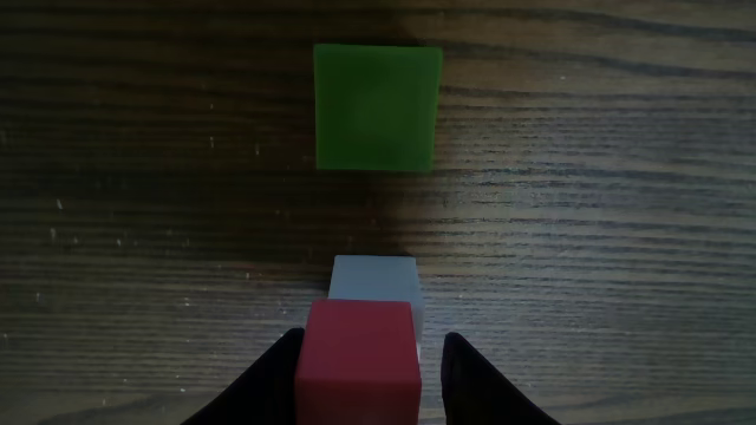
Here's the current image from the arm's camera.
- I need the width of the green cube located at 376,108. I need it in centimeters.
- Probably around 2.7 centimeters.
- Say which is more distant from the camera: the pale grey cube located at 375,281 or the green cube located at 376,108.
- Probably the pale grey cube.
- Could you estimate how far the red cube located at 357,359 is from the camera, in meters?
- Roughly 0.081 meters from the viewpoint.
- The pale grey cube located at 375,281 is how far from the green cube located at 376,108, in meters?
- About 0.050 meters.
